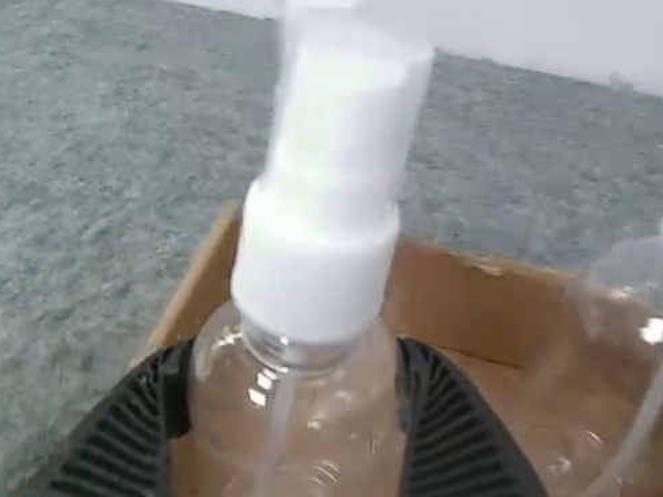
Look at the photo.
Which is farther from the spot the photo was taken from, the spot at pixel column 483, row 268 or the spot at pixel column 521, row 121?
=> the spot at pixel column 521, row 121
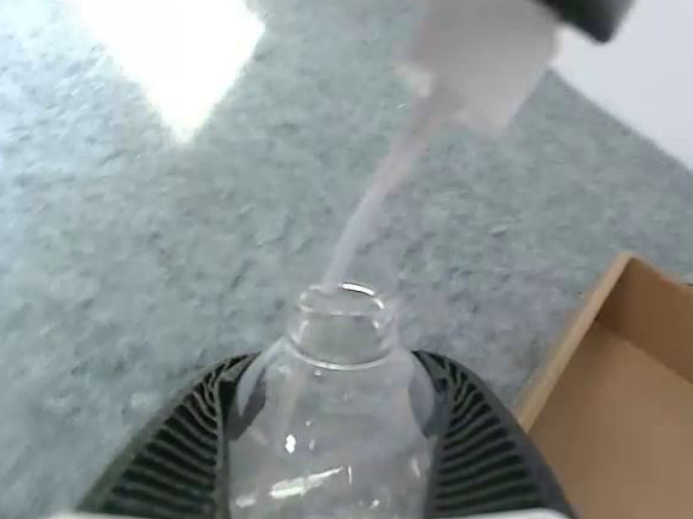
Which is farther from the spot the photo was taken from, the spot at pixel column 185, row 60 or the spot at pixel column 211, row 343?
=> the spot at pixel column 185, row 60
